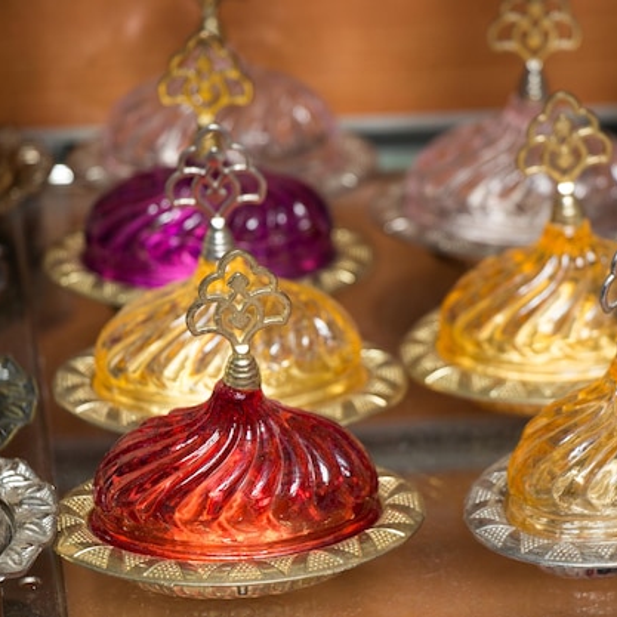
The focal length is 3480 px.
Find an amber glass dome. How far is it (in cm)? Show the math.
Location: (196, 364)
Edges: (95, 355), (361, 346)
Apparent size = √((361 - 95)² + (355 - 346)²) = 266 px
True size ≈ 8.8 cm
Depth = focal length · true size / apparent size = 3480 · 8.8 / 266 = 115.1 cm
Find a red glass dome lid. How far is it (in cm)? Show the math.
Location: (238, 460)
Edges: (200, 561), (289, 304)
Apparent size = √((289 - 200)² + (561 - 304)²) = 272 px
True size ≈ 8.2 cm
Depth = focal length · true size / apparent size = 3480 · 8.2 / 272 = 104.9 cm
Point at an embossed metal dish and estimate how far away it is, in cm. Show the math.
Location: (244, 570)
Edges: (64, 558), (419, 526)
Apparent size = √((419 - 64)² + (558 - 526)²) = 356 px
True size ≈ 10.6 cm
Depth = focal length · true size / apparent size = 3480 · 10.6 / 356 = 103.6 cm
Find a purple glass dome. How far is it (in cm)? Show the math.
Location: (178, 233)
Edges: (86, 235), (332, 227)
Apparent size = √((332 - 86)² + (235 - 227)²) = 246 px
True size ≈ 8.7 cm
Depth = focal length · true size / apparent size = 3480 · 8.7 / 246 = 123.1 cm
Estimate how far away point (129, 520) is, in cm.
105.0
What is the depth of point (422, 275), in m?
1.254
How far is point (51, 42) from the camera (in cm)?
140.7
